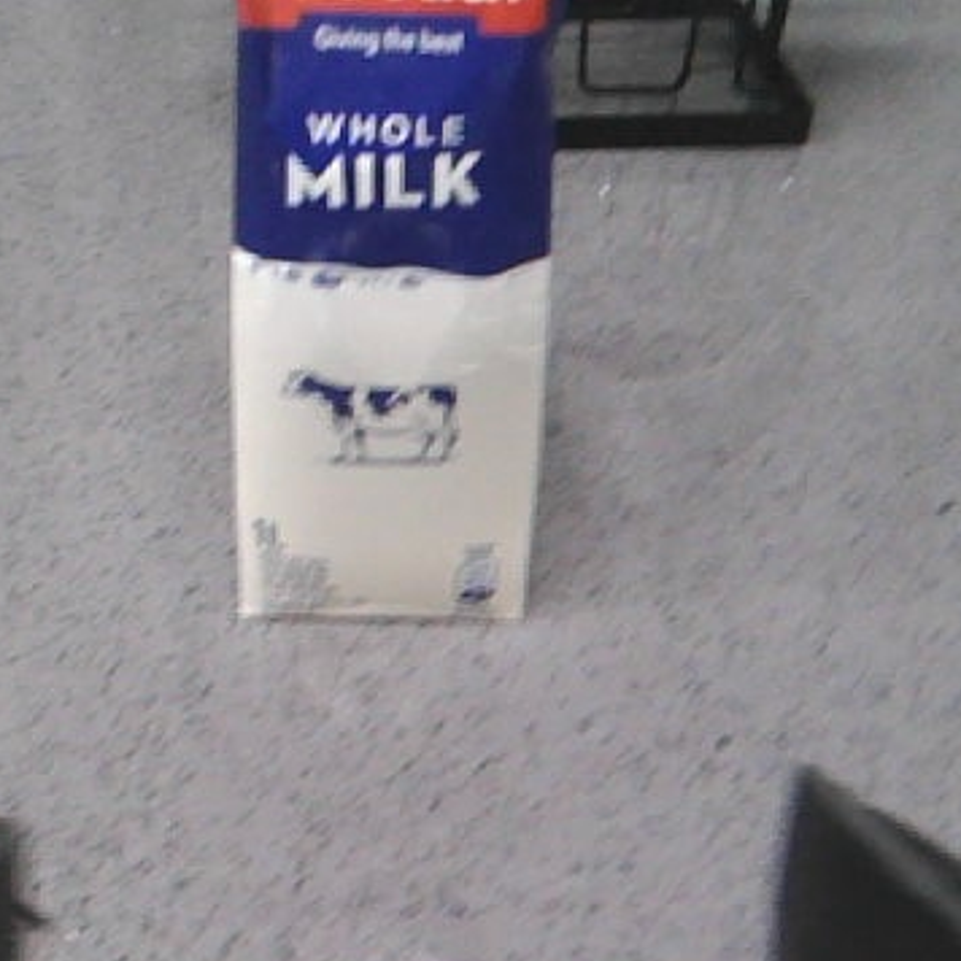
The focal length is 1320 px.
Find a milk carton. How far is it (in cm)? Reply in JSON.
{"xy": [390, 349], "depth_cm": 27.8}
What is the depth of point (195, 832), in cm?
29.9
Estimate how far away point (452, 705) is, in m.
0.33
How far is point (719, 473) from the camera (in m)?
0.39
